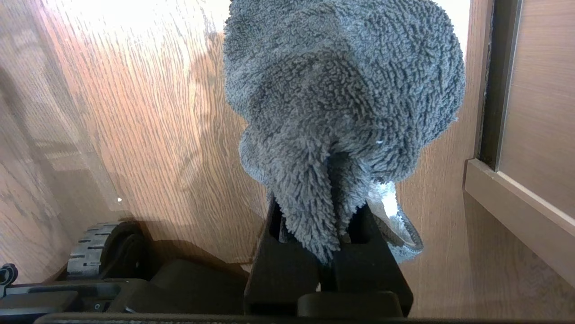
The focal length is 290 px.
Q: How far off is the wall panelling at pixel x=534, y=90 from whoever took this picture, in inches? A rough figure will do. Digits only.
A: 13
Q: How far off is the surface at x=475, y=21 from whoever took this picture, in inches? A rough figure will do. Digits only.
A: 16
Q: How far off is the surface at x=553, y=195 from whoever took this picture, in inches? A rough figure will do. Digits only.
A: 13
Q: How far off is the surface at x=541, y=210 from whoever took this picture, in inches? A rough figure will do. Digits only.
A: 13
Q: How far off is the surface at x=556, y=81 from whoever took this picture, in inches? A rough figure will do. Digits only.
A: 12
